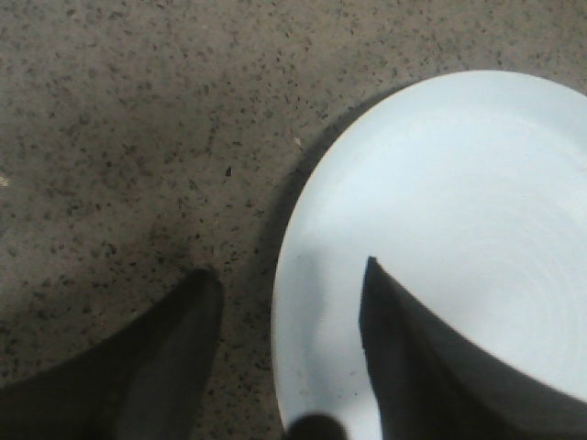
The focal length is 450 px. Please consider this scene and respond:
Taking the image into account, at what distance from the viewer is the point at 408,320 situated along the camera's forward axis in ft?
0.31

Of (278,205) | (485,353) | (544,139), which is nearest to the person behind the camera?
(485,353)

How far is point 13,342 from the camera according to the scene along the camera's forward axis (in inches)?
5.23

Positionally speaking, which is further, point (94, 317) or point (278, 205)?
point (278, 205)

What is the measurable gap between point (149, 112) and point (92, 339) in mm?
77

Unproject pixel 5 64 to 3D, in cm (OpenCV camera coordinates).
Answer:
(-9.5, -4.4, 14.9)

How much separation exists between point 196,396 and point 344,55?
0.14m

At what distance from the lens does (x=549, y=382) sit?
0.17 metres

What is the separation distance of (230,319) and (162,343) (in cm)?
6.6

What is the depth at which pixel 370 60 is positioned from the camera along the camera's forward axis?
185 mm

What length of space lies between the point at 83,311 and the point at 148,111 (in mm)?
69

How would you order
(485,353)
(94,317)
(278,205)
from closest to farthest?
1. (485,353)
2. (94,317)
3. (278,205)

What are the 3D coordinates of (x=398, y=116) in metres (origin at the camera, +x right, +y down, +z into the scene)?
(0.038, -0.030, 0.165)

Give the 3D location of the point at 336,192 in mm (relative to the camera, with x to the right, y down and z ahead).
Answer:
(14, -2, 155)

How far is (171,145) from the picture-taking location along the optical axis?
0.16 meters

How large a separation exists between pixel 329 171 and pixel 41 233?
0.09 m

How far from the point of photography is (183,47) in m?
0.17

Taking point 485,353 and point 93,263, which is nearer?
point 485,353

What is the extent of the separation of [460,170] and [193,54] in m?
0.11

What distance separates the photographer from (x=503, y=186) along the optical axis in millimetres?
184

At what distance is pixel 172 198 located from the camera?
0.503 ft

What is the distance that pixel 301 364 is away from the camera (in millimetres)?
140

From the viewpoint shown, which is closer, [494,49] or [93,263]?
[93,263]
